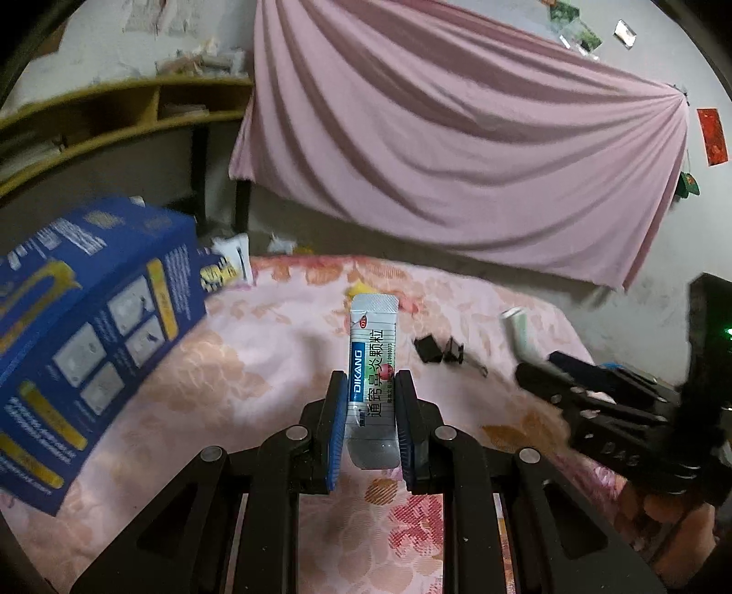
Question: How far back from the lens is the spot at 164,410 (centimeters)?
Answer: 11.2 centimeters

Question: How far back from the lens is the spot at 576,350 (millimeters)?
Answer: 259 millimeters

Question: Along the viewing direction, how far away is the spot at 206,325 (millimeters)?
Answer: 165 millimeters

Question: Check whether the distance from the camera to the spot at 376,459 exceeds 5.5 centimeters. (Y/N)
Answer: Y

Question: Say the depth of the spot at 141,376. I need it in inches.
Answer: 4.6 inches

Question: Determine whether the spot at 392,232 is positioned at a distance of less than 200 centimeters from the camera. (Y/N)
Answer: Y

